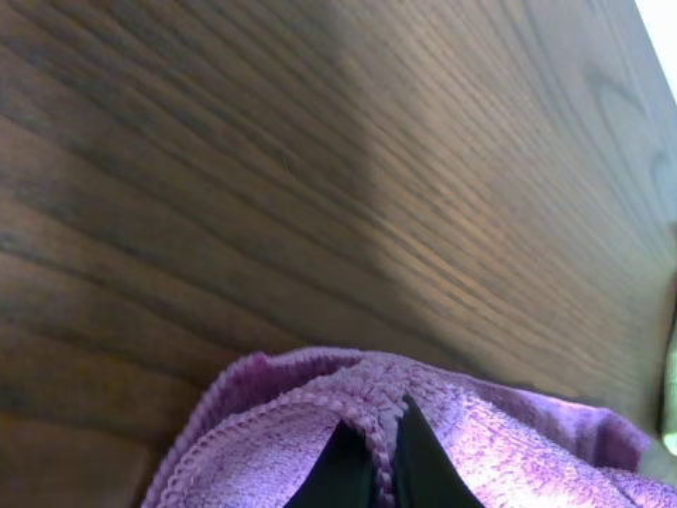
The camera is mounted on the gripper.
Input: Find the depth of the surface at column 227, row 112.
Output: 11.7 cm.
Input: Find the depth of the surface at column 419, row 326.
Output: 16.4 cm.
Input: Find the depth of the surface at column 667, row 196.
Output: 37.6 cm.
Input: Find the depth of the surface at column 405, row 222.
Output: 15.9 cm.
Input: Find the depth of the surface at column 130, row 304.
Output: 10.3 cm.
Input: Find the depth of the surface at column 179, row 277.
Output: 11.0 cm.
